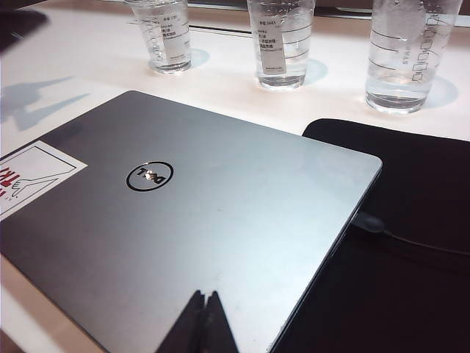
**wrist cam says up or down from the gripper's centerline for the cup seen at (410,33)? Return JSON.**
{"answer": "up"}

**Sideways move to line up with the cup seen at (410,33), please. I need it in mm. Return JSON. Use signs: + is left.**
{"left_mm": -165}

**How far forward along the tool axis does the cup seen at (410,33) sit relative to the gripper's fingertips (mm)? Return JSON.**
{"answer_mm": 282}

